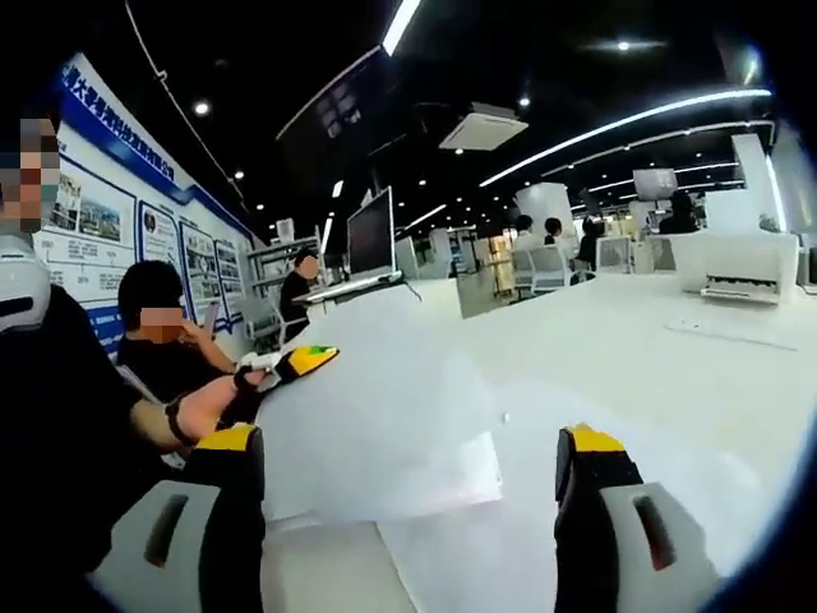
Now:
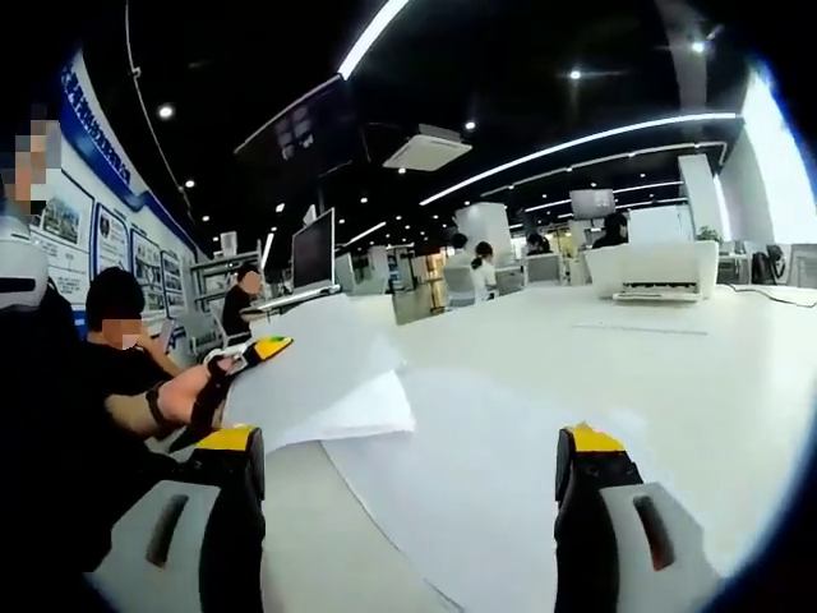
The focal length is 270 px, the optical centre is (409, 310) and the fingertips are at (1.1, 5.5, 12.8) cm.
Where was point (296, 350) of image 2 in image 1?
[342, 364]
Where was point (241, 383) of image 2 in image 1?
[274, 403]
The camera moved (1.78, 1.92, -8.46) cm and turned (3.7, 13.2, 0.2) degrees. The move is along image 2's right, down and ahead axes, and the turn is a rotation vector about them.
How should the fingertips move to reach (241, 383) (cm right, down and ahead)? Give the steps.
Same point in image 1: (274, 403)
Lens distortion: too large to triangulate
Estimated depth ~ 27.7 cm
Right of the camera ~ -20.6 cm
Down from the camera ~ 9.0 cm
Offset = (right, down, depth) - fingertips = (-20.6, 9.0, 27.7) - (1.1, 5.5, 12.8) = (-21.7, 3.5, 14.9) cm
Would closing now pinch that exact spot? no
